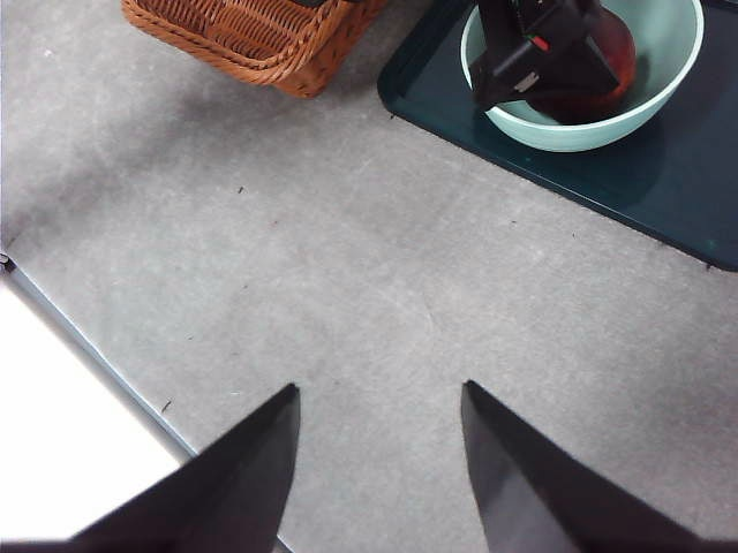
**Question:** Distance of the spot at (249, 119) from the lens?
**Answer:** Approx. 15.9in.

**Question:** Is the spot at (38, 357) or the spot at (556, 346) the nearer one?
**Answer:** The spot at (556, 346).

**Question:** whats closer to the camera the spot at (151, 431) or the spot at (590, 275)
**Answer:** The spot at (590, 275).

